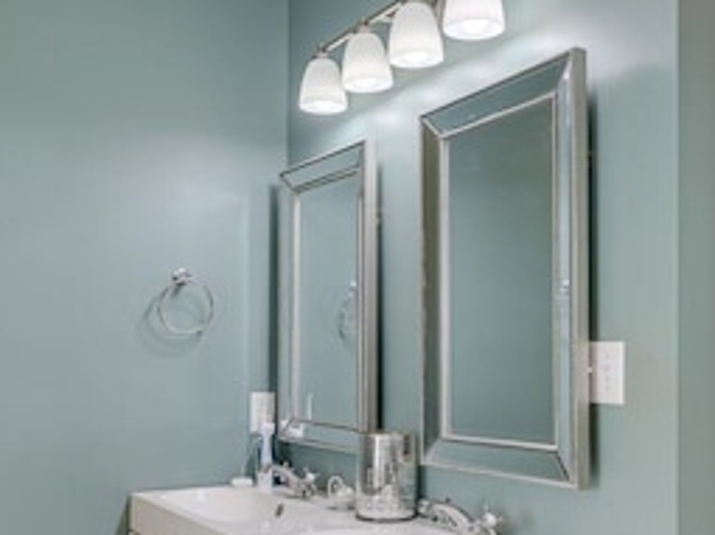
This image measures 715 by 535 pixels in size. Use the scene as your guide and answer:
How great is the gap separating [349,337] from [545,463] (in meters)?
0.88

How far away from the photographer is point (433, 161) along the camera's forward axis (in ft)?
7.11

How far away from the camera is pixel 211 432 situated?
2715 millimetres

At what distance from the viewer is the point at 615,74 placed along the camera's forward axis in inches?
66.5

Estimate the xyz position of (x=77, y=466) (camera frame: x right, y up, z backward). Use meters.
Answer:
(-0.77, -0.56, -2.51)

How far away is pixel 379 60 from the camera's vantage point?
2.30 m

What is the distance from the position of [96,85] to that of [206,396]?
0.95 meters

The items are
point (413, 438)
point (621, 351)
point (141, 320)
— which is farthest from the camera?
point (141, 320)

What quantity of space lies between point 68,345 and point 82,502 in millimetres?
439

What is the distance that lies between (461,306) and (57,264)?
117 cm

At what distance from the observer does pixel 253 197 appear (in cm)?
285

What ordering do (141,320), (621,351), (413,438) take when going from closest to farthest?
(621,351) < (413,438) < (141,320)

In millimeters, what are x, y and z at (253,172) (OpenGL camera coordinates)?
(-318, 291, -2865)

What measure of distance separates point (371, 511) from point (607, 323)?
2.58 ft

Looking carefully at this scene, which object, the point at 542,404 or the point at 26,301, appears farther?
the point at 26,301

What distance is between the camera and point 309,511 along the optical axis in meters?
2.31

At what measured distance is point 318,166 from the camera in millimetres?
2628

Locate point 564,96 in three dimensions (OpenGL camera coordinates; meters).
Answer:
(0.40, 0.33, -1.74)

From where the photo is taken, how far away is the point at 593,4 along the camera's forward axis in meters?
1.76

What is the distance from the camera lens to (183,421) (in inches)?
105

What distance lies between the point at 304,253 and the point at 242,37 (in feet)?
2.37

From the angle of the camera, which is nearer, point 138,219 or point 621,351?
point 621,351
